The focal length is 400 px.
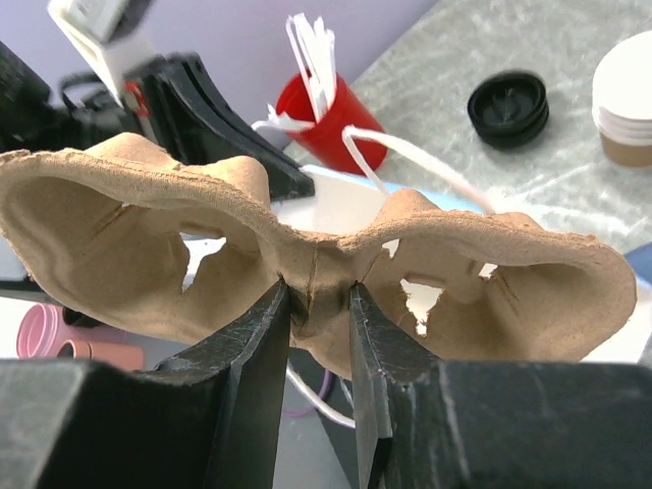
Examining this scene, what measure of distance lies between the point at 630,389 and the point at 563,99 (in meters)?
0.585

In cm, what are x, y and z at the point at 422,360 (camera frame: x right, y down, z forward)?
(1.7, 2.3, 7.9)

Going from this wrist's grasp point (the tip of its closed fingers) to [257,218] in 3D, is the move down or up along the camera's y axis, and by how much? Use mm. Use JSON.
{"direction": "up", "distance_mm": 25}

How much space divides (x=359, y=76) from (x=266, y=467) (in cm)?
75.0

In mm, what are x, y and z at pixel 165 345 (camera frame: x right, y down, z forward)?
(-322, 198, 763)

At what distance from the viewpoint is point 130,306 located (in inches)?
7.08

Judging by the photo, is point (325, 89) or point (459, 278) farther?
point (325, 89)

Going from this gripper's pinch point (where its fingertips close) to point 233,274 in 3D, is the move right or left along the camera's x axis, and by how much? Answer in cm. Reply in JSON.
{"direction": "left", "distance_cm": 4.1}

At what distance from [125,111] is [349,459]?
0.472 m

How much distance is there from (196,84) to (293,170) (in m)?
0.083

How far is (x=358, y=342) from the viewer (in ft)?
0.305

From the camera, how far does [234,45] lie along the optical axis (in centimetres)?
61.2

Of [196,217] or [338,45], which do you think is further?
[338,45]

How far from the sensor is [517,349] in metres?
0.168

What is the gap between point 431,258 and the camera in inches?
6.84

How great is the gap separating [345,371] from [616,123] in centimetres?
35.9

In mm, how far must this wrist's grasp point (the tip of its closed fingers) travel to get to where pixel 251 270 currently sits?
49

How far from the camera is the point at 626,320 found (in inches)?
5.04

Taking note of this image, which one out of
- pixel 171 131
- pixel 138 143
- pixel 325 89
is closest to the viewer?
pixel 138 143

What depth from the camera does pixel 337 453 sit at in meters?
0.521

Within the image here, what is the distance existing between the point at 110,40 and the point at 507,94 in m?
0.455

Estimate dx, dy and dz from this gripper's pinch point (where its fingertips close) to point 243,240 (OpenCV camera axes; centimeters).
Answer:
(-3.6, -1.9, 3.3)

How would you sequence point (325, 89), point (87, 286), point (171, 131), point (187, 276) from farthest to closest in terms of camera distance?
point (325, 89) → point (171, 131) → point (187, 276) → point (87, 286)

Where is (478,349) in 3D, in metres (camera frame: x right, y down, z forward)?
(0.065, 0.048, 0.178)

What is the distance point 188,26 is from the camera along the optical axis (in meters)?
0.563

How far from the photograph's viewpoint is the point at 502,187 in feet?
1.701

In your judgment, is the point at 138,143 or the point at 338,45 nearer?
the point at 138,143
